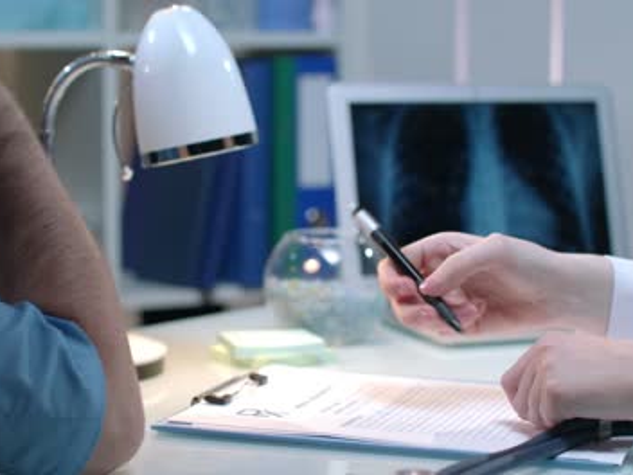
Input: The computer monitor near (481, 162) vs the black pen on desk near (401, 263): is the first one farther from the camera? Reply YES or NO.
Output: YES
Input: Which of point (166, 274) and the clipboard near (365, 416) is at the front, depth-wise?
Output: clipboard near (365, 416)
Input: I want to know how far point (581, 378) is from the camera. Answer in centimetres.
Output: 128.2
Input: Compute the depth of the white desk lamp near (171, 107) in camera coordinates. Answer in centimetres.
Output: 140.0
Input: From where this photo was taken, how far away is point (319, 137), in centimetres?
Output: 215.8
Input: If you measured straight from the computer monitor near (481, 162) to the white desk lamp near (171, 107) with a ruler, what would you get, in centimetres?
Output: 47.4
